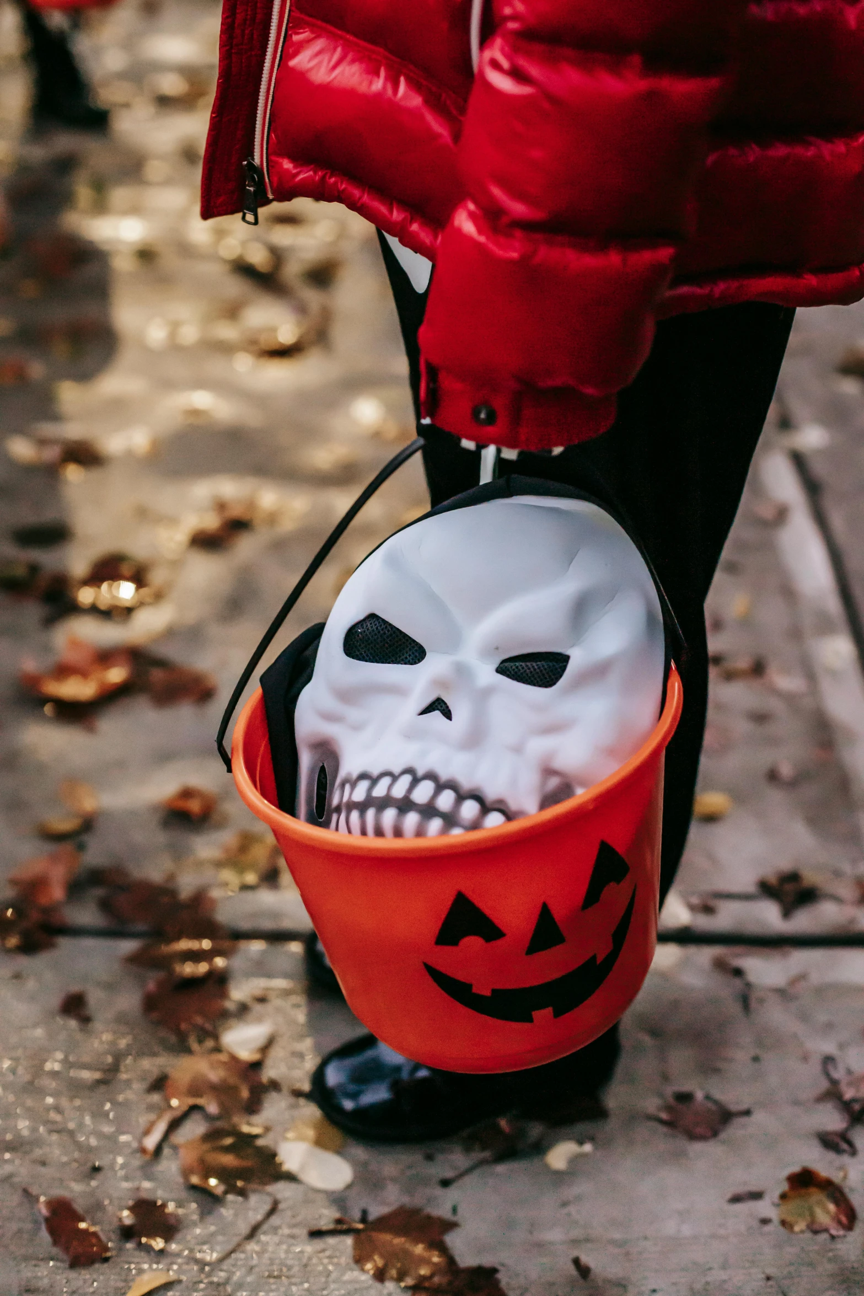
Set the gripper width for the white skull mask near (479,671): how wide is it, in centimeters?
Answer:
15.7 centimeters.
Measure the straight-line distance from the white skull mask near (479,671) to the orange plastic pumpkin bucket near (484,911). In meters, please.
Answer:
0.119 meters.
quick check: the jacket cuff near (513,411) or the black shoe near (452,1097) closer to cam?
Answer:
The jacket cuff.
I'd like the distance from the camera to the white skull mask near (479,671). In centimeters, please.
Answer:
86.8 centimeters.
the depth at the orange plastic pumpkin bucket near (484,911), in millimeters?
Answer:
845 millimeters.
